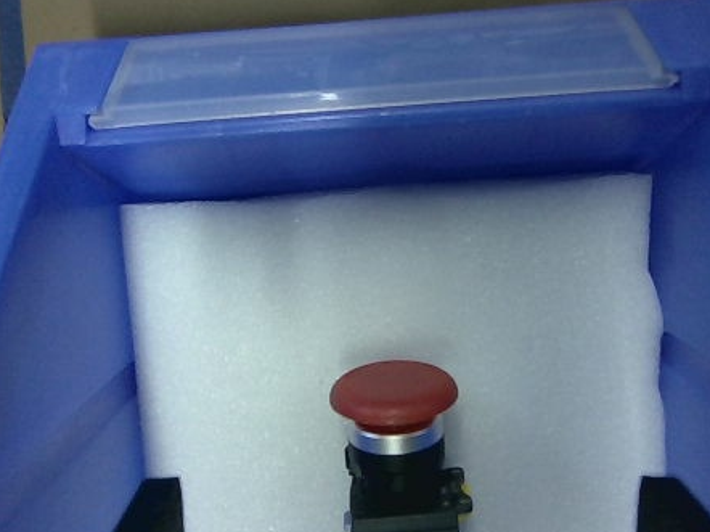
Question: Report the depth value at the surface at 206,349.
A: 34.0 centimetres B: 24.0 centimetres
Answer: B

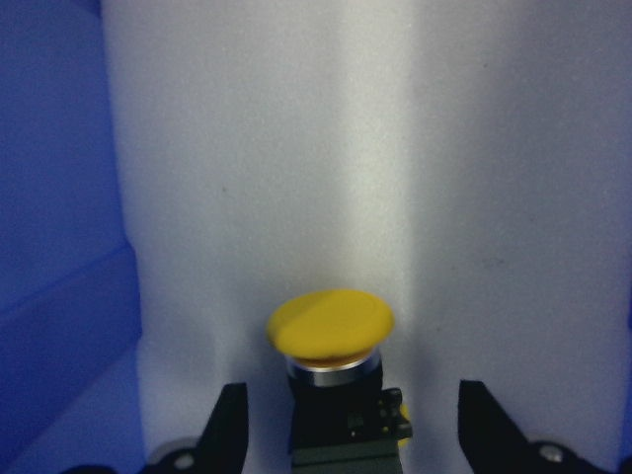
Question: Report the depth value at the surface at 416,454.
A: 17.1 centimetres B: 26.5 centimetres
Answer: A

